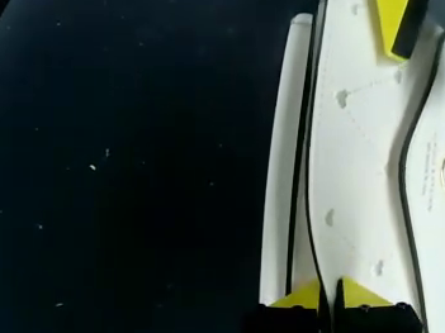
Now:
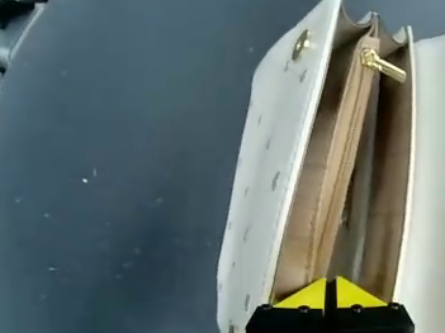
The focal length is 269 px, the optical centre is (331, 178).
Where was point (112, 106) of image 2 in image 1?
[131, 57]
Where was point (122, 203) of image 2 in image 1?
[155, 194]
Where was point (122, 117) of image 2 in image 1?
[148, 69]
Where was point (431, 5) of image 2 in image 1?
out of view
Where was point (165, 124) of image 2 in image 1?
[215, 75]
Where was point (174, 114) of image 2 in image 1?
[226, 62]
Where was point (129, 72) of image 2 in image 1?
[156, 13]
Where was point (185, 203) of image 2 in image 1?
[254, 184]
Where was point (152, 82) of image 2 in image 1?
[191, 23]
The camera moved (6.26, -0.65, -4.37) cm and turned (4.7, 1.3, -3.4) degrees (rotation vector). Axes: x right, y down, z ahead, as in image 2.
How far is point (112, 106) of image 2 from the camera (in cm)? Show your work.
Same point in image 1: (131, 57)
Lens distortion: too large to triangulate
Depth by eye ≈ 14.5 cm
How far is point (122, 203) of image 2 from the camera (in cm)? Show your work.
Same point in image 1: (155, 194)
Lens distortion: too large to triangulate
Depth by eye ≈ 14.5 cm
